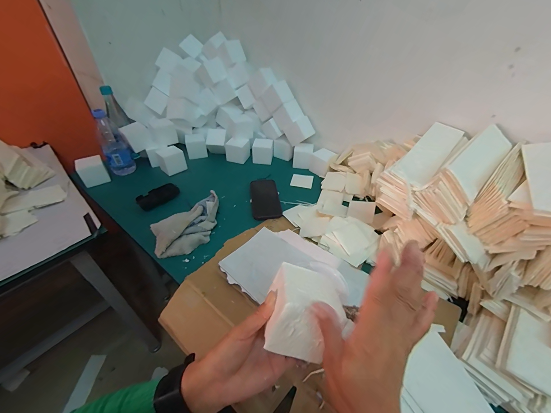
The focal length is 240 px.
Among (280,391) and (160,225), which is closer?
(280,391)

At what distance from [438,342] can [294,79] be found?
0.791 meters

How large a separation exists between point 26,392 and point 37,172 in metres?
0.933

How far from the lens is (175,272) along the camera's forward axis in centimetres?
52.0

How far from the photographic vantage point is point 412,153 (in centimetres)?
49.0

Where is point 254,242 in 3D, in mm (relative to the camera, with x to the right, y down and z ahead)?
(-51, 86, 560)

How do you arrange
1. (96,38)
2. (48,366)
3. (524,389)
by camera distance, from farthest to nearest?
(48,366) → (96,38) → (524,389)

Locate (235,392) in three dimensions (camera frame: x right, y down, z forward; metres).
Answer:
(-0.044, 0.201, 0.255)

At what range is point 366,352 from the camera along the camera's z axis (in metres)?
0.197

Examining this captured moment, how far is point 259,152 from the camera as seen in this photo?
83.3 cm

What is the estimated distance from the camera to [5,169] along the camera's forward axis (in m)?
0.662

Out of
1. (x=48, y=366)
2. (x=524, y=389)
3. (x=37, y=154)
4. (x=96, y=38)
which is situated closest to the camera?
(x=524, y=389)

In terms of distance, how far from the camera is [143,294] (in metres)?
1.171

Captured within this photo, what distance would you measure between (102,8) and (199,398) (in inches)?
37.63

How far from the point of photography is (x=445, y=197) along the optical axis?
379 mm

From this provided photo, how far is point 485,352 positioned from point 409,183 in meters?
0.275

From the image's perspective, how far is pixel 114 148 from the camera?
2.472 ft

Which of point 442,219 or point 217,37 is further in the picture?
point 217,37

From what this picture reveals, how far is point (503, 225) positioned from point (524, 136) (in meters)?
0.278

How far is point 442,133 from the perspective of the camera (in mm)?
529

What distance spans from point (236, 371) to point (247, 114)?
0.840 m

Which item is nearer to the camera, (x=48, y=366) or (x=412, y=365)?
(x=412, y=365)

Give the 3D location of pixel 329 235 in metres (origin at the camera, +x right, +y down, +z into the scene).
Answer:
(0.127, 0.068, 0.558)
